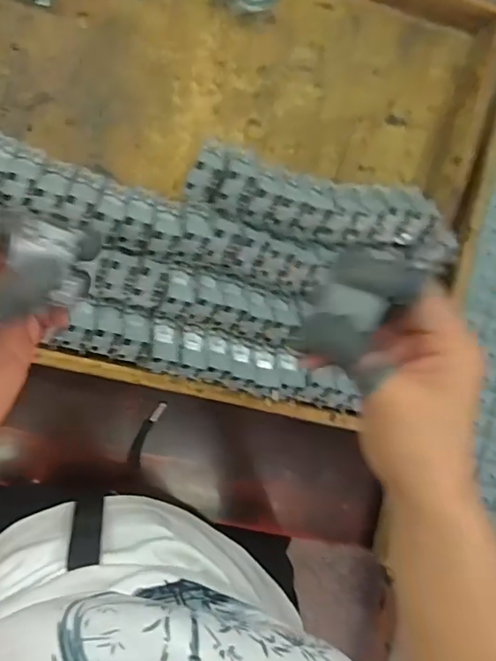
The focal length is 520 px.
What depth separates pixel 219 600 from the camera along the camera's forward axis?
31.3 centimetres

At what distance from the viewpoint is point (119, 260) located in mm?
416

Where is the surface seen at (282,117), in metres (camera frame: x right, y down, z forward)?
(0.022, -0.190, 0.501)

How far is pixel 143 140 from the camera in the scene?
0.463 m

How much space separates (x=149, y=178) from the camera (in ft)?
1.523

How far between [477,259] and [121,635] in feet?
1.629

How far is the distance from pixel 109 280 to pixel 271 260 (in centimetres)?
13.8

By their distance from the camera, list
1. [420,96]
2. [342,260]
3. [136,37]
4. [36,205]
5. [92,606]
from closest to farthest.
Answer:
[92,606], [342,260], [36,205], [136,37], [420,96]

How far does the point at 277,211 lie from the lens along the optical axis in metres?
0.456

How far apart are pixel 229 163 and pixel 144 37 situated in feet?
0.450

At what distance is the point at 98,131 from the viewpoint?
45.5 cm

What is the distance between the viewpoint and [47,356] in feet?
1.383

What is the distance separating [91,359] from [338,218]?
242mm

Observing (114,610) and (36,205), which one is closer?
(114,610)

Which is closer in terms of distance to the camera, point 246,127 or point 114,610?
point 114,610

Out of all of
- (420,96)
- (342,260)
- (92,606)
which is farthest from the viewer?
(420,96)

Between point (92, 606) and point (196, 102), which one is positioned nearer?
point (92, 606)

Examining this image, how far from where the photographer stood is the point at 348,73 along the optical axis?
517 millimetres

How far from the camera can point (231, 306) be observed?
0.450m

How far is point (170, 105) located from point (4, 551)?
39.6 cm

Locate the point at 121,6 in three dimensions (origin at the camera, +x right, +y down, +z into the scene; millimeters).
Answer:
(-112, -271, 443)

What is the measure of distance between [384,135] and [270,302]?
0.194 m

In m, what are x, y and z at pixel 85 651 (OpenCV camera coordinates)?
(-0.074, 0.145, 0.216)
